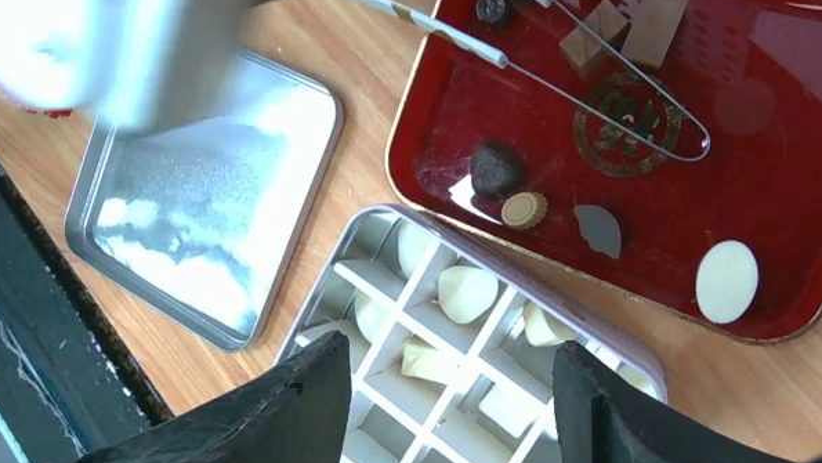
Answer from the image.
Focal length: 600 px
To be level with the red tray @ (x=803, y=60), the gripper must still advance 19 cm.
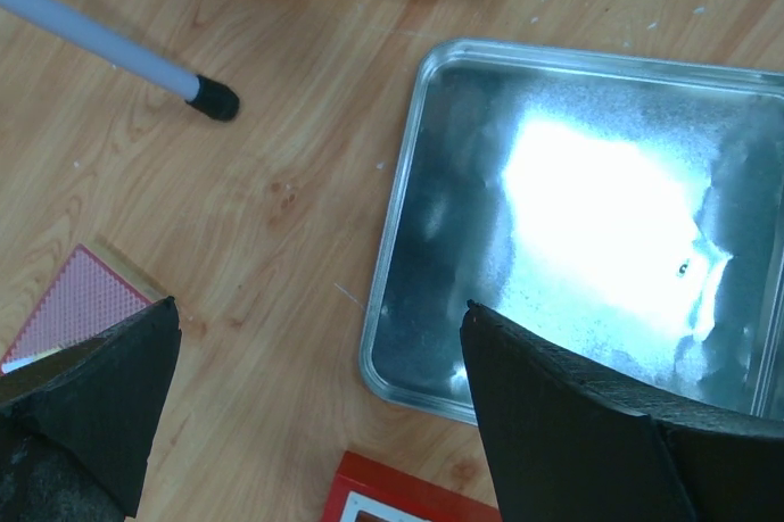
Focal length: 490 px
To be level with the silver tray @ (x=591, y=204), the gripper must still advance 9 cm.
